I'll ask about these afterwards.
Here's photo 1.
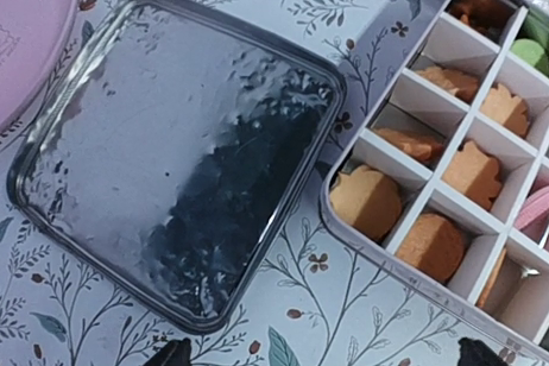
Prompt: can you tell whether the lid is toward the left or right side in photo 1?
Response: left

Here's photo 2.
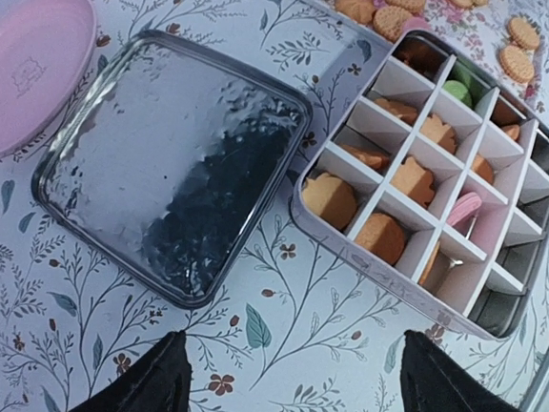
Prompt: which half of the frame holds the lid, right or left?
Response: left

